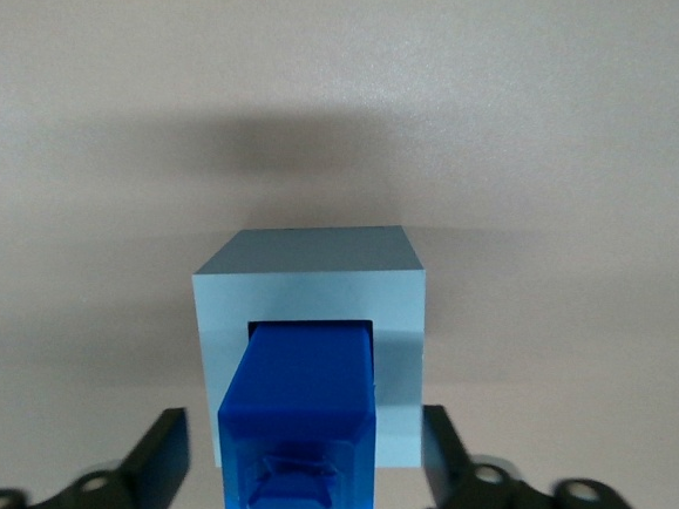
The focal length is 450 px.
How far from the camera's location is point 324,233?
0.781 feet

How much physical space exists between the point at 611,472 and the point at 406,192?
227 millimetres

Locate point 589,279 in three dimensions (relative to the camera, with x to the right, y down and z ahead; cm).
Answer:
(14.3, 1.4, 25.8)

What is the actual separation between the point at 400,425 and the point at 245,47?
0.646ft

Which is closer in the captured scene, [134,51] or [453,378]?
[134,51]

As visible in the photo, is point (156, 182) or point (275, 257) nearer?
point (275, 257)

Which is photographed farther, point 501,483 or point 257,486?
point 257,486

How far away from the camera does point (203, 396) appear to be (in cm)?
28.2

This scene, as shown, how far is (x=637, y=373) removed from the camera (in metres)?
0.27

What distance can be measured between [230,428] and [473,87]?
0.20 meters

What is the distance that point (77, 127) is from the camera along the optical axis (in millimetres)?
241

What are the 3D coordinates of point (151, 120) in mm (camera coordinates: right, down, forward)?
(-100, -72, 240)

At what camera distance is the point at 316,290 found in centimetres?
17.8

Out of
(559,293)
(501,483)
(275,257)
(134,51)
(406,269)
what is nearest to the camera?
(501,483)

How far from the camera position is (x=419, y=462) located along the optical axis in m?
0.20

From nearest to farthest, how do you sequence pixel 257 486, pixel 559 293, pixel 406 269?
pixel 257 486, pixel 406 269, pixel 559 293

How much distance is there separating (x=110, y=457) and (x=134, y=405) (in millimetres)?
45

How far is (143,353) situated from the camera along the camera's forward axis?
0.28 meters

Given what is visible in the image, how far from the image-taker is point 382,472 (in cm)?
29.4

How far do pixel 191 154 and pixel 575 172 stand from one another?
20.8cm

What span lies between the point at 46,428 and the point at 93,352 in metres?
0.07

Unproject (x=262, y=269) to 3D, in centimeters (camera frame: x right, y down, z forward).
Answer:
(-3.1, 0.6, 18.2)

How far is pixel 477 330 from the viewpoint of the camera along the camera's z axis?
10.52 inches
